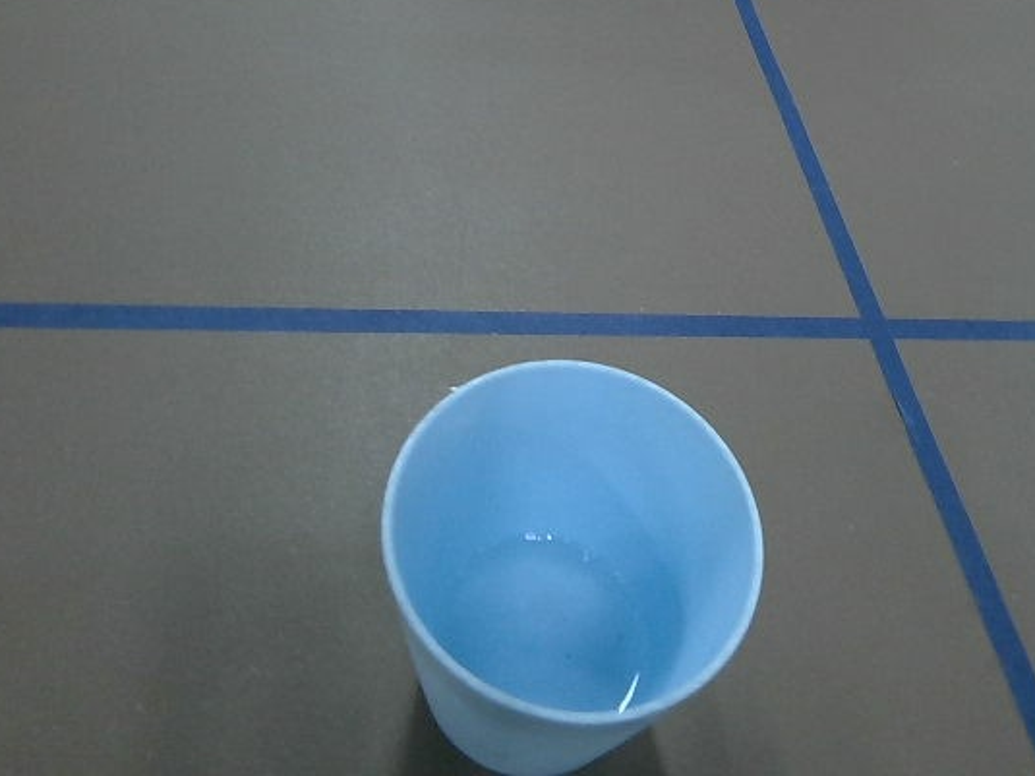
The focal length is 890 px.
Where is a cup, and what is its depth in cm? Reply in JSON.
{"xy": [575, 529], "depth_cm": 24.2}
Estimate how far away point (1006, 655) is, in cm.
26.6
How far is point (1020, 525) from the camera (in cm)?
29.7
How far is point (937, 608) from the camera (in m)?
0.272
